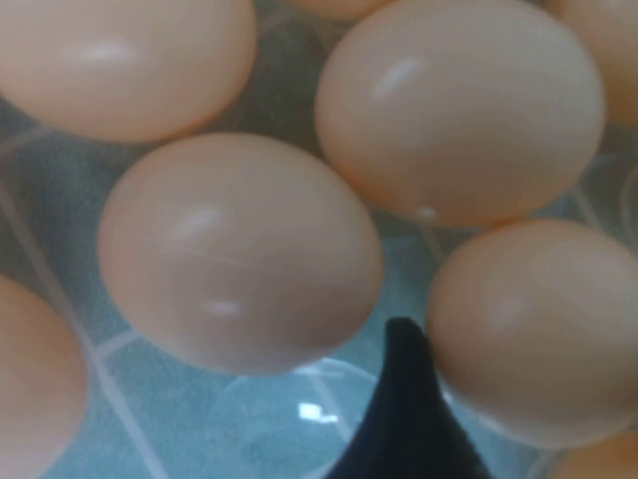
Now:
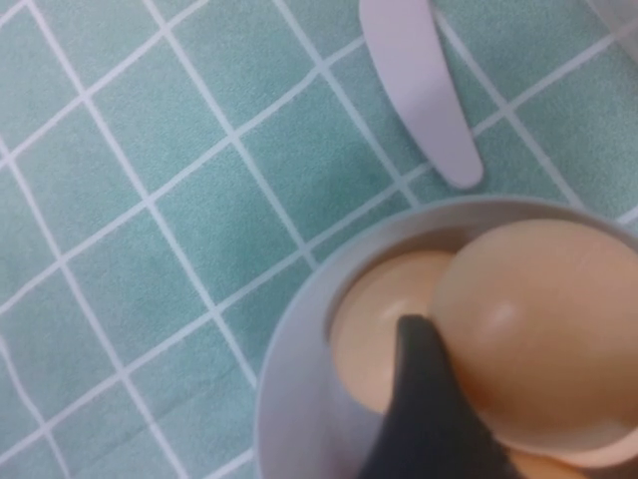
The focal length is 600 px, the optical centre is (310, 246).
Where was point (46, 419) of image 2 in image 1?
out of view
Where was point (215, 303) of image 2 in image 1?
out of view
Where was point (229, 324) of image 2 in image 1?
out of view
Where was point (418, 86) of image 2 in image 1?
out of view
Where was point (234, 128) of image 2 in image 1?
out of view
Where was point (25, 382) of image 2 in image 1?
out of view
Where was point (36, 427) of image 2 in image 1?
out of view
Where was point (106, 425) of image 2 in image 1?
out of view
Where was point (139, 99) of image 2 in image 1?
out of view
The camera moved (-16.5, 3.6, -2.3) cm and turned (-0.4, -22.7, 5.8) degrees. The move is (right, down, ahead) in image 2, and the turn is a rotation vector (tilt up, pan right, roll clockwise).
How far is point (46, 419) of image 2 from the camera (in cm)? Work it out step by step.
In image 1: out of view, so can't triangulate
Depth ≈ 22.2 cm
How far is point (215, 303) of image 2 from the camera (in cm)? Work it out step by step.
In image 1: out of view, so can't triangulate
Depth ≈ 20.8 cm
